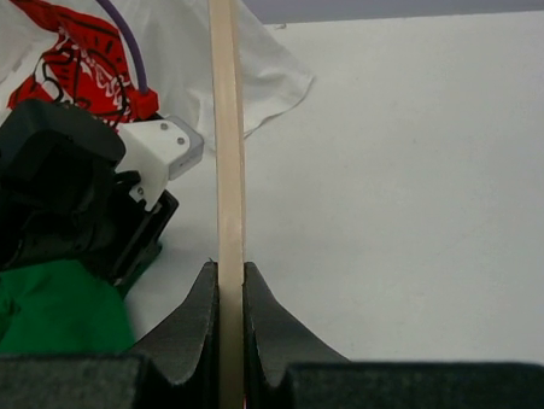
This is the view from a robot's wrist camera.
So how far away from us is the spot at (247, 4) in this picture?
Somewhere near 72.6 cm.
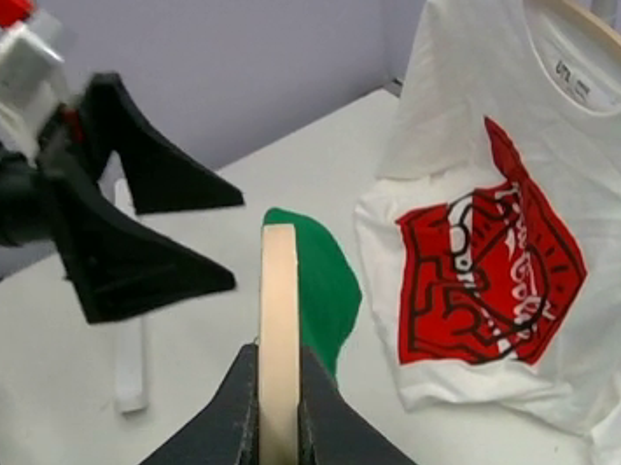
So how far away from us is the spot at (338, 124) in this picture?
Somewhere near 102.2 cm.
